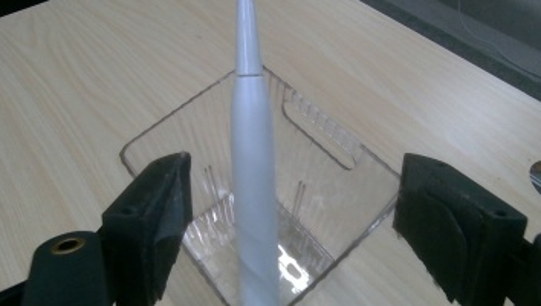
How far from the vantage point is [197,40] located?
0.382m

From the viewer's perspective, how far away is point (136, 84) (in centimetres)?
33.9

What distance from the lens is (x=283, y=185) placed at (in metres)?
0.240

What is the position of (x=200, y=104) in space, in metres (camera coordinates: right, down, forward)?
(-0.038, -0.026, 0.181)

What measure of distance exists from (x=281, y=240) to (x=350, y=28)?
28.1cm

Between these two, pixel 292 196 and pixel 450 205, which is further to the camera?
pixel 292 196

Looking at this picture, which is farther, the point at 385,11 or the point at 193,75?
the point at 385,11

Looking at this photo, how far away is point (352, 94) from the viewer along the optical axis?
34.0cm

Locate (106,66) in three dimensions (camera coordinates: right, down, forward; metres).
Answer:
(-0.177, -0.093, 0.353)

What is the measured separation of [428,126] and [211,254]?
230mm

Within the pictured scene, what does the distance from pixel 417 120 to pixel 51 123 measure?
1.145 feet

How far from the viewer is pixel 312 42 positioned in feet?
1.264

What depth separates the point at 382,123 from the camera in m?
0.319

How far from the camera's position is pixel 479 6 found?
5.421 feet

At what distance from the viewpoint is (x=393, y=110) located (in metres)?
0.328

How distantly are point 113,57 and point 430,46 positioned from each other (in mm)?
361

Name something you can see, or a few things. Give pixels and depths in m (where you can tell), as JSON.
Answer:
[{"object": "clear plastic box", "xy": [327, 141]}, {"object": "white toothbrush", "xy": [254, 158], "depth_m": 0.175}]

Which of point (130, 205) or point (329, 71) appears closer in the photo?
point (130, 205)
